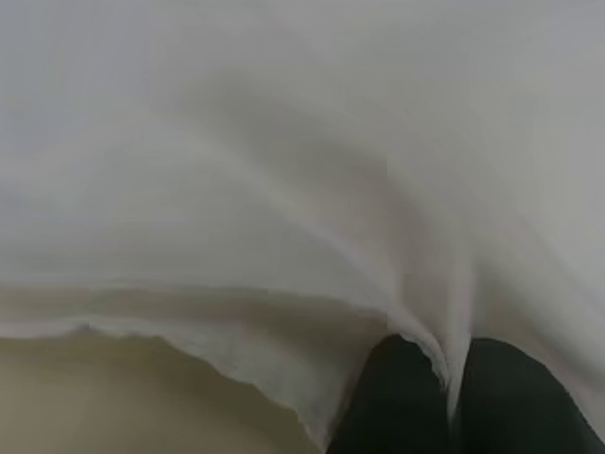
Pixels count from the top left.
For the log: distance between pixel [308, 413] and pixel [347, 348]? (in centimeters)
1.0 centimeters

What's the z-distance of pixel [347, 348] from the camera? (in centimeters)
8.7 centimeters

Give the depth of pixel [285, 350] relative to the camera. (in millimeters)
89 millimeters

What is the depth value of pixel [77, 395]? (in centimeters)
9.5 centimeters

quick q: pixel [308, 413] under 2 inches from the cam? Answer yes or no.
no

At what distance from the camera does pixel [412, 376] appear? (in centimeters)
7.6 centimeters

